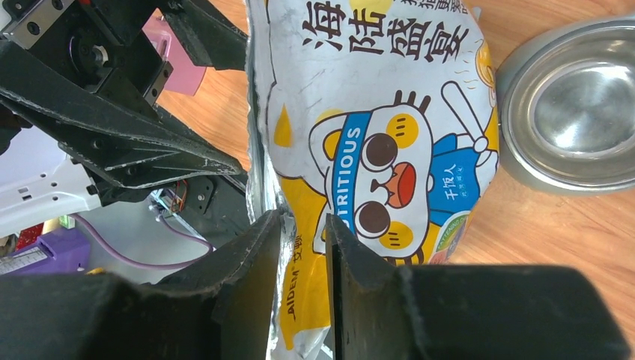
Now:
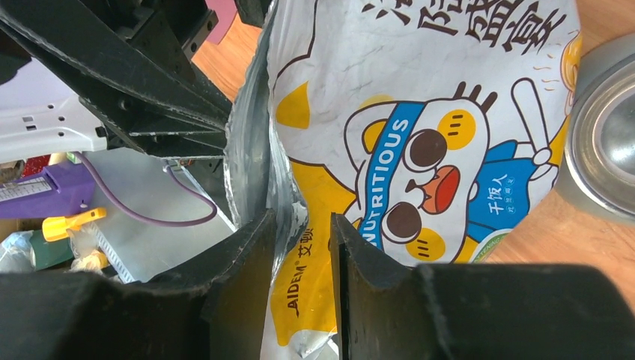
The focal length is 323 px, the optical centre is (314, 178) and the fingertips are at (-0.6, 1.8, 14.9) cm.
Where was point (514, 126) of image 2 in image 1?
[451, 121]
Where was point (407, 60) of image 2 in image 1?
[347, 78]
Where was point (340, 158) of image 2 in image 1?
[310, 168]
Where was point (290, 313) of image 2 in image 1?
[289, 318]
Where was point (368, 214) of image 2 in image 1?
[336, 212]
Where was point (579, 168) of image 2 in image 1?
[522, 152]
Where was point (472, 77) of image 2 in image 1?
[406, 86]
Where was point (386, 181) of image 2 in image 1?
[351, 183]
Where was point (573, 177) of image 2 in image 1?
[519, 160]
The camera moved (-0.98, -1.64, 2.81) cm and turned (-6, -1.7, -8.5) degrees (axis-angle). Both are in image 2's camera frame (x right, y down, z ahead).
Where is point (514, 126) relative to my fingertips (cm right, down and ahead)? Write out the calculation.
Match in image 1: (451, 121)
Lens distortion: small
With the camera's turn undone = (451, 121) rotated by (6, 1.7, 8.5) degrees = (475, 107)
Shift in x = 475 - 514 = -39 px
Pixels from centre = 475 - 314 = 161 px
Depth = (focal length × move right - pixels from centre × move ahead) / shift = (323 × (-0.98) - 161 × 2.81) / (-39) = (-316.54 - 452.41) / (-39) = -768.95 / (-39) = 19.7 cm
Right of the camera ≈ 12.4 cm
Down from the camera ≈ -3.2 cm
From the fingertips = (right, down, depth) - fingertips = (12.4, -3.2, 19.7) - (-0.6, 1.8, 14.9) = (13.0, -5.0, 4.8) cm
Between the fingers? no
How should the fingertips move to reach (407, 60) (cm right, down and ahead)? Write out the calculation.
Match in image 1: (347, 78)
Lens distortion: small
With the camera's turn undone = (347, 78) rotated by (6, 1.7, 8.5) degrees = (376, 46)
Shift in x = 376 - 407 = -31 px
Pixels from centre = 376 - 314 = 62 px
Depth = (focal length × move right - pixels from centre × move ahead) / shift = (323 × (-0.98) - 62 × 2.81) / (-31) = (-316.54 - 174.22) / (-31) = -490.76 / (-31) = 15.8 cm
Right of the camera = (x - centre x) × depth / focal length = (407 - 314) × 15.8 / 323 = 4.5 cm
Down from the camera = (y - centre y) × depth / focal length = (60 - 178) × 15.8 / 323 = -5.8 cm
From the fingertips = (right, down, depth) - fingertips = (4.5, -5.8, 15.8) - (-0.6, 1.8, 14.9) = (5.1, -7.6, 0.9) cm
Between the fingers? no
